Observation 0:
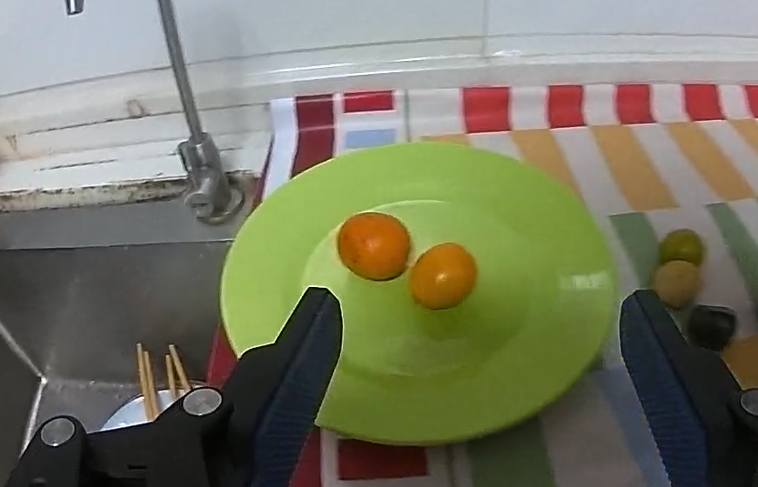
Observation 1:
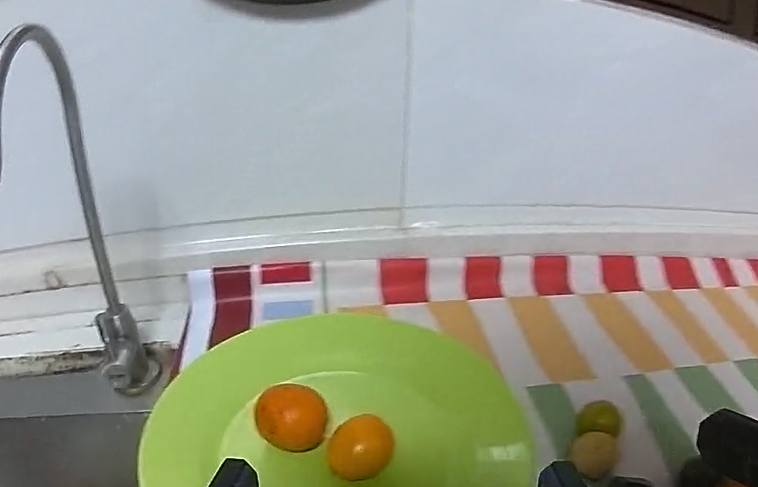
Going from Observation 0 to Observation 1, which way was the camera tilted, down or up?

up

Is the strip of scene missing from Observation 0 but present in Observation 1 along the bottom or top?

top

